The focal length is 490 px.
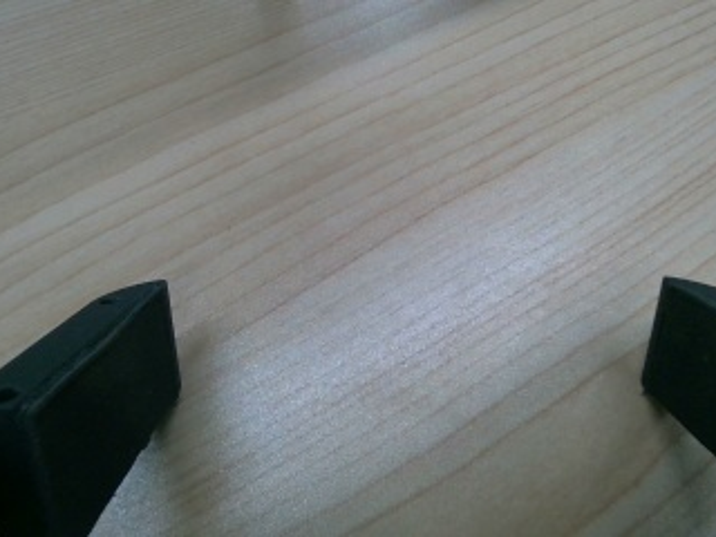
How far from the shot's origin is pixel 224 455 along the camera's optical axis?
12.4 centimetres

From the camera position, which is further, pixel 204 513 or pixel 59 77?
pixel 59 77

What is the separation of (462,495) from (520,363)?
3.8 cm

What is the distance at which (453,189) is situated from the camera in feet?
0.522

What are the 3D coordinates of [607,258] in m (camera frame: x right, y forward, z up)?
(0.076, 0.147, 0.003)

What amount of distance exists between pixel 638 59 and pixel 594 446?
148 millimetres

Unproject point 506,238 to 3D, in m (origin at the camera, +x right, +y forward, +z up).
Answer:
(0.046, 0.151, 0.009)

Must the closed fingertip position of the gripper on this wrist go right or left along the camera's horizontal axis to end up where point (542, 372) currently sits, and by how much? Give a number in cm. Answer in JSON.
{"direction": "right", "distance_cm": 4.1}

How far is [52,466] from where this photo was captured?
61mm

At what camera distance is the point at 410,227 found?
15.3 centimetres

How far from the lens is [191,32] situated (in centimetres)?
19.5

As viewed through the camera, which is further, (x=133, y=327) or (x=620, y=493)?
(x=620, y=493)

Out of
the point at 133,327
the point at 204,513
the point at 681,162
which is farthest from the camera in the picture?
the point at 681,162

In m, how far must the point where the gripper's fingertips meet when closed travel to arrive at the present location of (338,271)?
0.037

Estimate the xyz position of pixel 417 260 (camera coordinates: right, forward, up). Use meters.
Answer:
(0.018, 0.148, 0.002)

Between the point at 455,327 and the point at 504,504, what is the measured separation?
0.152 feet

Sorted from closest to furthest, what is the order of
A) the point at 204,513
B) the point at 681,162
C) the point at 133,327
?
the point at 133,327 < the point at 204,513 < the point at 681,162

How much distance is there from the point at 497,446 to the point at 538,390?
1.9 centimetres

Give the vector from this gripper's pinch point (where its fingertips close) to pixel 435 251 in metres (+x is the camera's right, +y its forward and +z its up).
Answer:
(0.014, 0.036, 0.013)

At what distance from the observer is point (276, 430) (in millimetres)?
126

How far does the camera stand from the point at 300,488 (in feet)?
0.395

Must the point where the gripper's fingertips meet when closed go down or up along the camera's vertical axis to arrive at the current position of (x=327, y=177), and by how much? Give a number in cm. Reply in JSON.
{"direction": "up", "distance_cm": 3.8}

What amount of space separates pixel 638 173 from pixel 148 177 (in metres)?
0.164

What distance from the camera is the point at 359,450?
0.124 meters

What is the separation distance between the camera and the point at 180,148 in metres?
0.168

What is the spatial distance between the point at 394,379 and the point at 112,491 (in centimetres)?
7.4
